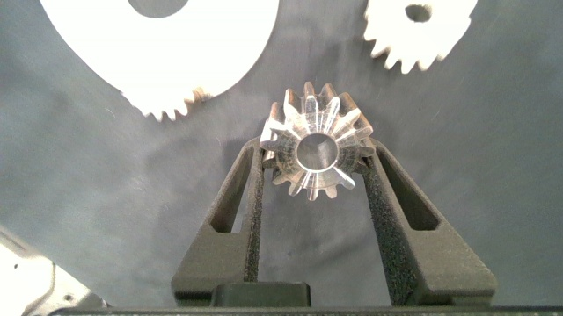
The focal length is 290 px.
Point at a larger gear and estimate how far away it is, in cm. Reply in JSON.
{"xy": [318, 127], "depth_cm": 9.9}
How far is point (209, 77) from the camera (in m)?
0.173
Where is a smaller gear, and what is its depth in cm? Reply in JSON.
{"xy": [417, 29], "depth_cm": 14.9}
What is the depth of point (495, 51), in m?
0.164
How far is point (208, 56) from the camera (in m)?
0.169
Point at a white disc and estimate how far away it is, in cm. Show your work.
Pixel: (172, 58)
Endpoints: (159, 18), (159, 119)
Size in the image = 119 - 18 = 101 px
Real size: about 6.0 cm
Distance = focal length * real size / size in the image = 290 * 6.0 / 101 = 17.2 cm
